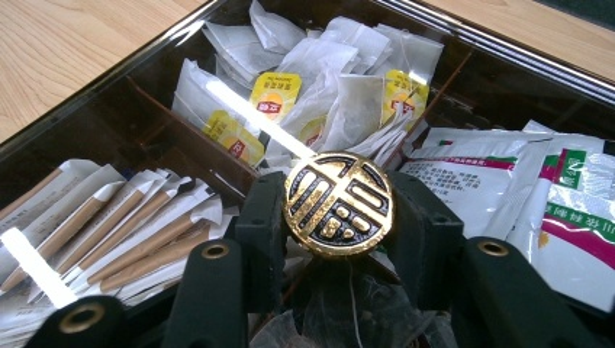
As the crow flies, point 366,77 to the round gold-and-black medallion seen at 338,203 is 3.2 inches.
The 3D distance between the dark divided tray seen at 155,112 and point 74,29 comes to 6.7 inches.
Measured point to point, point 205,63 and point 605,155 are 7.7 inches apart.
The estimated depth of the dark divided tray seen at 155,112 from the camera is 6.3 inches.
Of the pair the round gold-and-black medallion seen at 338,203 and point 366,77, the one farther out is point 366,77.
